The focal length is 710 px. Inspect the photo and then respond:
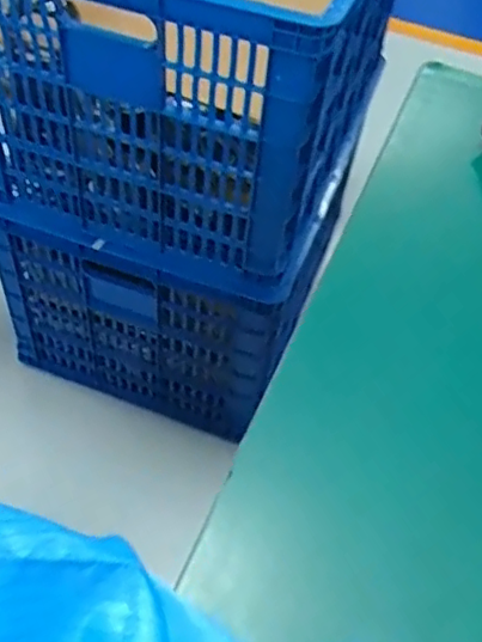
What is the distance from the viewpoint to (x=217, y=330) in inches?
41.90

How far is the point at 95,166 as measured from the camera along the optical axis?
0.893 meters

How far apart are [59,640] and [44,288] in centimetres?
94.5

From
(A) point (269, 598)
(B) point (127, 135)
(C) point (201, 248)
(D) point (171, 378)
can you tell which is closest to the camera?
(A) point (269, 598)

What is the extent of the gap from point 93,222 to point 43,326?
31.3 cm

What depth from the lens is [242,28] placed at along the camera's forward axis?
0.637m

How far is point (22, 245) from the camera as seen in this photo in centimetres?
104.7

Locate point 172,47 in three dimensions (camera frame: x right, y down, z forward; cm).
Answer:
(-6.8, -27.2, 68.1)

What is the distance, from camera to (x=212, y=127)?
2.497 ft

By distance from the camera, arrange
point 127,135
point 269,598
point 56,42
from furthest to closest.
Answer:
1. point 127,135
2. point 56,42
3. point 269,598

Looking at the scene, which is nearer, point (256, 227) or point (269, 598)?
point (269, 598)

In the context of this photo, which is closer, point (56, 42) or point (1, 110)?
point (56, 42)

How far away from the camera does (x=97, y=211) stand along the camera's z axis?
955 mm

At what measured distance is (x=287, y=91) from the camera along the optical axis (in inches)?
27.03

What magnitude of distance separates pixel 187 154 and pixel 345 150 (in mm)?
374

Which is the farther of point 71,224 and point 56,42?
point 71,224

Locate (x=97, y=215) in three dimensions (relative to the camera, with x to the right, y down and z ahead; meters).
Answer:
(-0.197, -0.145, 0.963)

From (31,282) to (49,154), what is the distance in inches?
12.10

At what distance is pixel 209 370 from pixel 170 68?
545 millimetres

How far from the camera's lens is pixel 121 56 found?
724mm

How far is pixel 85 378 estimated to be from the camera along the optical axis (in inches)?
51.74

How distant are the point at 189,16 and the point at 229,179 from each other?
0.216m

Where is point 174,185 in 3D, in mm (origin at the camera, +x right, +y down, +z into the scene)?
(-83, -167, 865)
